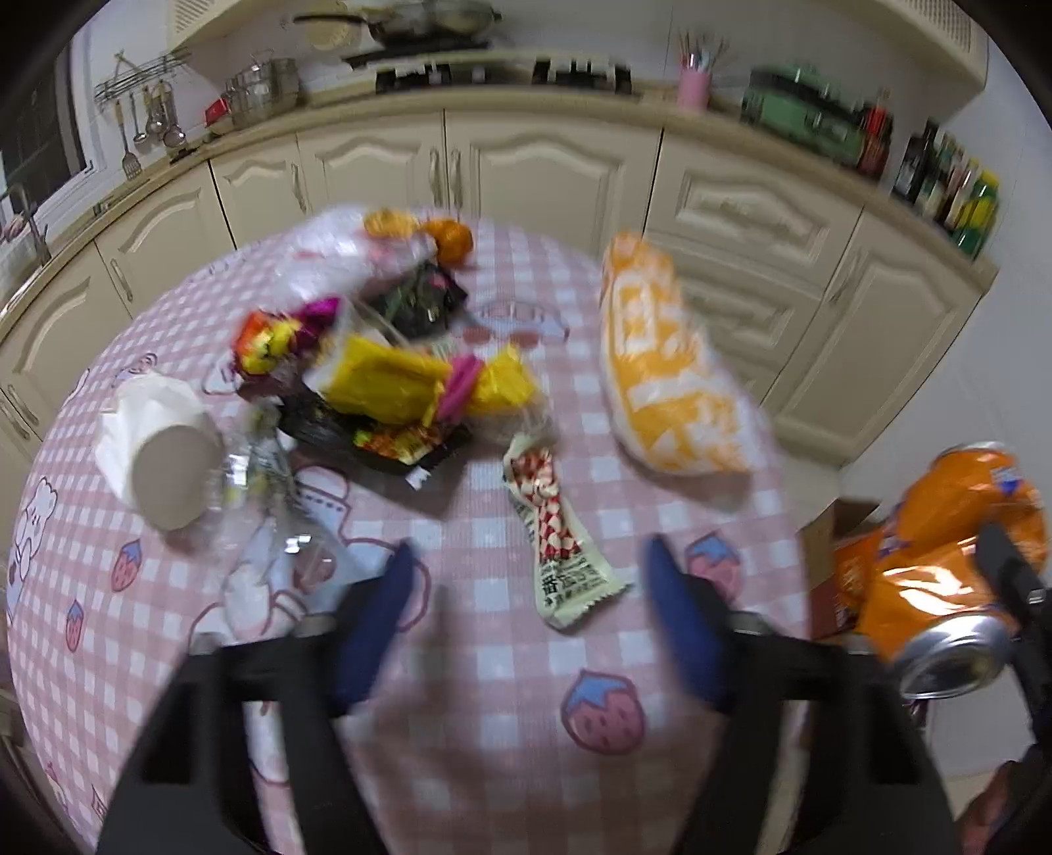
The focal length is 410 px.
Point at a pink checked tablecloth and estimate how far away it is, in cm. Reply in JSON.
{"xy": [461, 757], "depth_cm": 9.8}
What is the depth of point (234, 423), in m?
0.173
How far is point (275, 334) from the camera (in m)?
0.155
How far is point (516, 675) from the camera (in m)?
0.116
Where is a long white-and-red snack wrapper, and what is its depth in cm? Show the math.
Position in the image: (551, 540)
Opposite edges: (503, 456), (590, 611)
Span in the image = √((590 - 503)² + (611 - 456)²) = 178 px
Real span ≈ 6.3 cm
Depth = focal length × real span / span in the image = 410 × 6.3 / 178 = 14.5 cm
